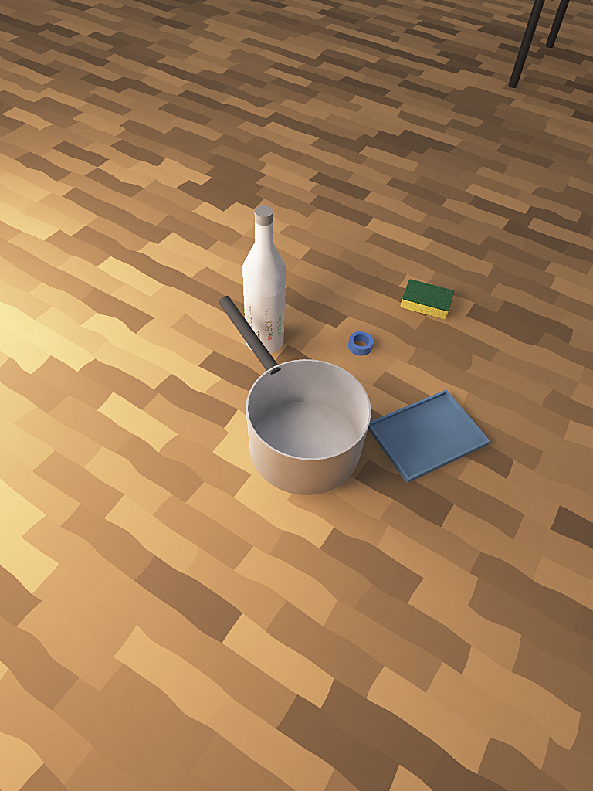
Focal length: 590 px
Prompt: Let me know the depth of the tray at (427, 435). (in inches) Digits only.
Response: 41.5

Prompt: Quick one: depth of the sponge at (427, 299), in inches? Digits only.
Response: 48.5

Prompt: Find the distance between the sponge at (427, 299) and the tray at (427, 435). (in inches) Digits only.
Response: 12.9

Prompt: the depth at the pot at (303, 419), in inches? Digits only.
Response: 41.9

